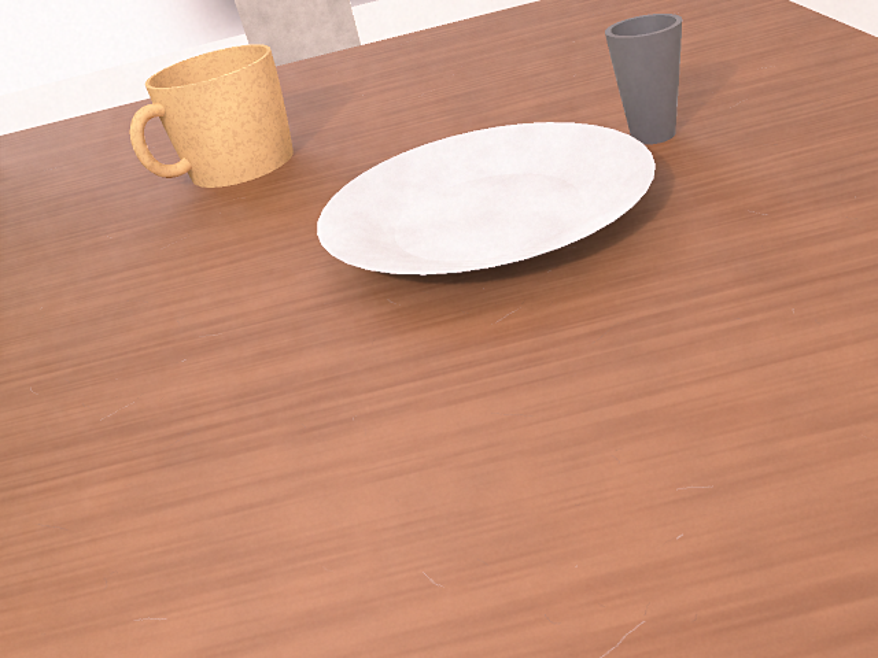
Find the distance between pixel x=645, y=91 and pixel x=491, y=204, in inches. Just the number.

4.8

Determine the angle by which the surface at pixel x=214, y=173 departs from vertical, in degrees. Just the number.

7

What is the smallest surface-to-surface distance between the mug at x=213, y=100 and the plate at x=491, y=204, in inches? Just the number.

5.0

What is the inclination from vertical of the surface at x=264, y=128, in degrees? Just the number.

6

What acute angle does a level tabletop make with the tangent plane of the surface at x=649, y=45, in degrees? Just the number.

84

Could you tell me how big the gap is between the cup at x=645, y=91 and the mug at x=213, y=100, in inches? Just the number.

10.1

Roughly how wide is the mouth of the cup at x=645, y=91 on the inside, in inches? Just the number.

1.6

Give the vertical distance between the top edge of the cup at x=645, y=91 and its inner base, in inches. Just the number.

2.8

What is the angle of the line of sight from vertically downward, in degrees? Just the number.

59

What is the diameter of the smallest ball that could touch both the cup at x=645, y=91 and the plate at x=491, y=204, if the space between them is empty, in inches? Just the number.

0.9

